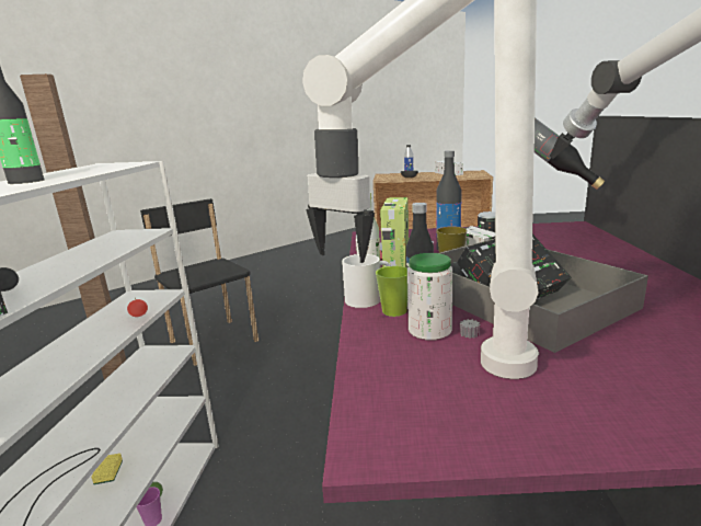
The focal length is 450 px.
[INFO] spatial distance the cup near 393,289 to the bottle near 448,196 (centimeters): 49.7
[INFO] the jar near 429,296 distance from viewpoint (centimeters): 82.1
[INFO] extra camera distance the bottle near 448,196 compared to the cup near 393,289 (centimeters): 37.7
[INFO] point 681,324 z-depth (centimeters): 84.2
[INFO] distance camera to the box near 394,231 (centimeters): 112.1
[INFO] point 510,208 camera range (centimeters): 64.6
[INFO] d(the box near 394,231, the jar near 429,296) (centimeters): 33.3
[INFO] camera range to point 698,406 (centimeters): 61.9
